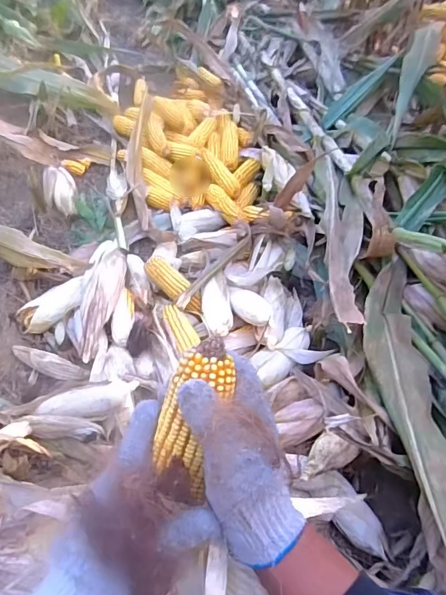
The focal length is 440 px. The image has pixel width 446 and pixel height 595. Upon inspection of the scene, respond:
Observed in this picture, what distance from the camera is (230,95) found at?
1.678 m

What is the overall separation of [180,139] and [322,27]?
0.600m

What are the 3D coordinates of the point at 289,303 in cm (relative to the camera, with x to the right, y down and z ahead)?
(15.4, 1.7, 106.2)

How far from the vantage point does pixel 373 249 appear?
965 mm

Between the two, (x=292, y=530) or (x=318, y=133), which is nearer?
(x=292, y=530)

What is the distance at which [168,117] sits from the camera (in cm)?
150.0

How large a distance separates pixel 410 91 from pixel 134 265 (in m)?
0.934

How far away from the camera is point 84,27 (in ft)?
6.569

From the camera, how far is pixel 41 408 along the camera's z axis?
873 millimetres

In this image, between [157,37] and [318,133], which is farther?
[157,37]

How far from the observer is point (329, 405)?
0.851 meters

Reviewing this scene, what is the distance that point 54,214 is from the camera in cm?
128.2

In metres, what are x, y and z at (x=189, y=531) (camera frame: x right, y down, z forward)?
(-0.025, 0.178, 0.320)

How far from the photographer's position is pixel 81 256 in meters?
1.171

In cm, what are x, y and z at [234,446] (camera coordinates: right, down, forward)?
(0.8, 10.4, 30.2)

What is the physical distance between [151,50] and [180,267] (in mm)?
1328

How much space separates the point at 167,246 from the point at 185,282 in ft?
0.566

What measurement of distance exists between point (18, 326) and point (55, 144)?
2.289 ft

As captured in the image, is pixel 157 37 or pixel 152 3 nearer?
pixel 157 37

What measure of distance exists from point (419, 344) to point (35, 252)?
33.55 inches

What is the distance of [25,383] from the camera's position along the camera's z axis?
3.112 ft

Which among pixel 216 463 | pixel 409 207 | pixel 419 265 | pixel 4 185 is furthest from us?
pixel 4 185

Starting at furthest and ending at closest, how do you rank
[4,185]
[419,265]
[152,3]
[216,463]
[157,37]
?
[152,3] > [157,37] > [4,185] > [419,265] > [216,463]
